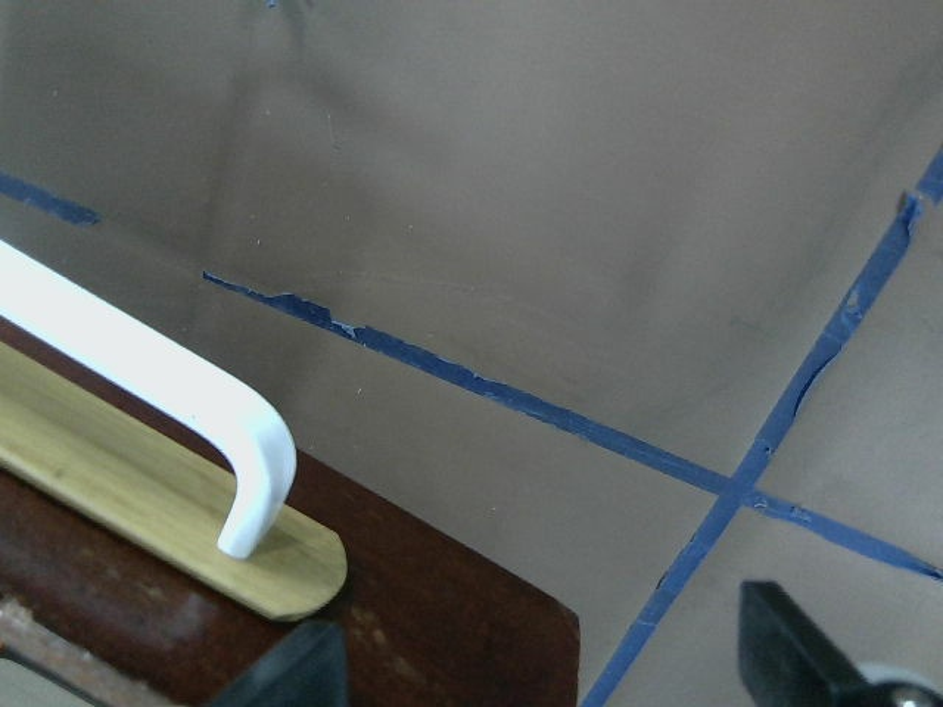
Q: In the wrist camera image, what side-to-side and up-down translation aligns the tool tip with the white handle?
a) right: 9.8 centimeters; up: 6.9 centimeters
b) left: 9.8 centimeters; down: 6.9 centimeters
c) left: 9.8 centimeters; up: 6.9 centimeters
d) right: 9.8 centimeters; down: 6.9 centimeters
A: c
